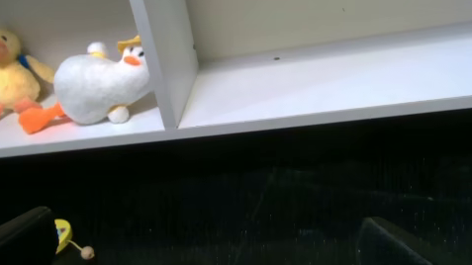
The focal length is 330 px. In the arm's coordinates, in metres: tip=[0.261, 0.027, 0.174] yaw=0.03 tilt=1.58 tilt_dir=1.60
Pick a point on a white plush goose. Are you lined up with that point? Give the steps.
White plush goose: pixel (99, 84)
Spot straight below the gripper: below the image
Gap right in the image ≈ -0.129 m
Gap up in the image ≈ 0.237 m
Image right, in the arm's axes = (cos(yaw), sin(yaw)) = (cos(0.03), sin(0.03)) = (1.000, 0.030)
Image up, in the arm's axes = (-sin(yaw), cos(yaw)) = (-0.030, 1.000)
Move = gap right · image right + gap up · image up = -0.129 · (1.000, 0.030) + 0.237 · (-0.030, 1.000) = (-0.136, 0.233) m
Goal = tip + move = (0.261, 0.027) + (-0.136, 0.233) = (0.125, 0.260) m
Distance to move = √((-0.136)² + 0.233²) = 0.270 m
Lined up (within 0.02 m)? 0.270 ≥ 0.02, so no
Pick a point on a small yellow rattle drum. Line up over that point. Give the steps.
Small yellow rattle drum: pixel (66, 235)
Spot straight below the gripper: below the image
Gap right in the image ≈ -0.189 m
Gap up in the image ≈ 0.162 m
Image right, in the arm's axes = (cos(yaw), sin(yaw)) = (cos(0.03), sin(0.03)) = (1.000, 0.030)
Image up, in the arm's axes = (-sin(yaw), cos(yaw)) = (-0.030, 1.000)
Move = gap right · image right + gap up · image up = -0.189 · (1.000, 0.030) + 0.162 · (-0.030, 1.000) = (-0.194, 0.156) m
Goal = tip + move = (0.261, 0.027) + (-0.194, 0.156) = (0.067, 0.183) m
Distance to move = √((-0.194)² + 0.156²) = 0.249 m
Lined up already (within 0.02 m)? 0.249 ≥ 0.02, so no
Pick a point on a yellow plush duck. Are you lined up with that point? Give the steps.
Yellow plush duck: pixel (0, 74)
Spot straight below the gripper: below the image
Gap right in the image ≈ -0.293 m
Gap up in the image ≈ 0.320 m
Image right, in the arm's axes = (cos(yaw), sin(yaw)) = (cos(0.03), sin(0.03)) = (1.000, 0.030)
Image up, in the arm's axes = (-sin(yaw), cos(yaw)) = (-0.030, 1.000)
Move = gap right · image right + gap up · image up = -0.293 · (1.000, 0.030) + 0.320 · (-0.030, 1.000) = (-0.303, 0.311) m
Goal = tip + move = (0.261, 0.027) + (-0.303, 0.311) = (-0.042, 0.338) m
Distance to move = √((-0.303)² + 0.311²) = 0.434 m
Lined up (within 0.02 m)? 0.434 ≥ 0.02, so no
